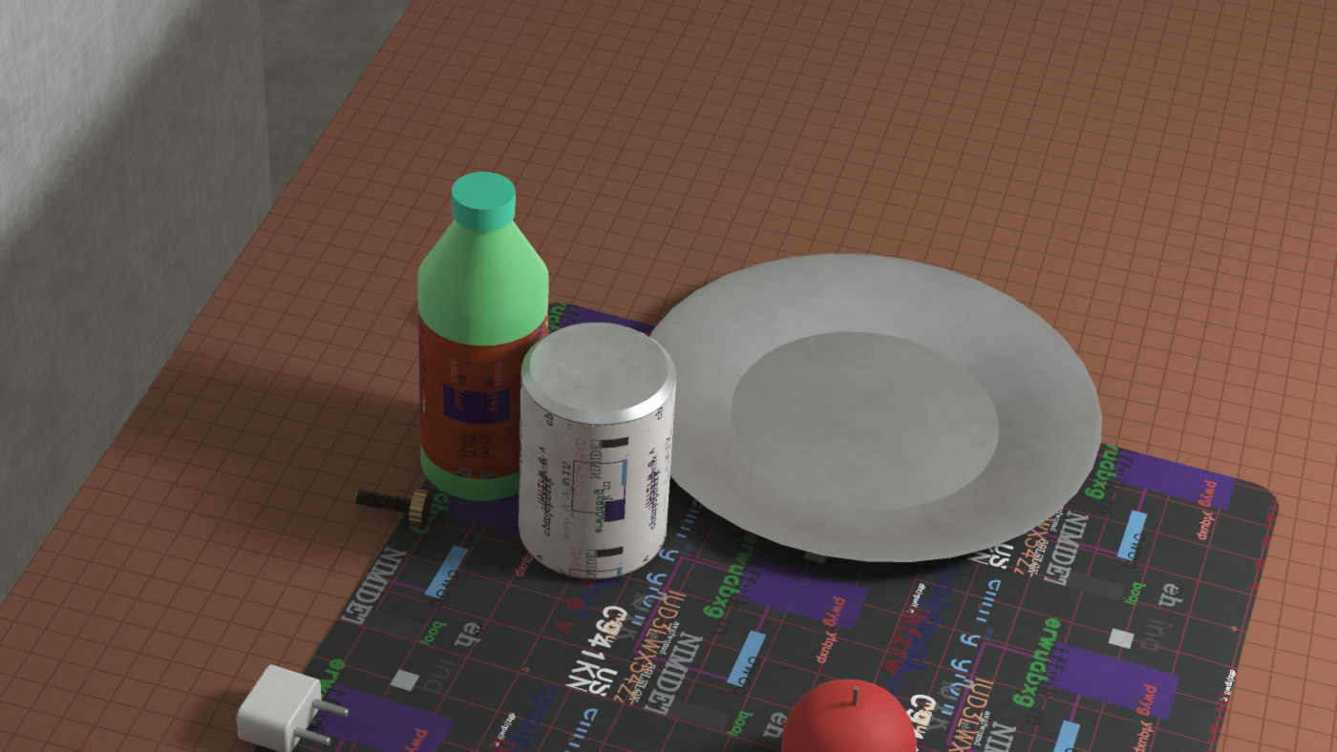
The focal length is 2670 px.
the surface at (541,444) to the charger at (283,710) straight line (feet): 0.6
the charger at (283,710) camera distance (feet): 4.0
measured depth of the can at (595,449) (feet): 4.1
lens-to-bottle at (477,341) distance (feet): 4.2
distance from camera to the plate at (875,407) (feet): 4.7
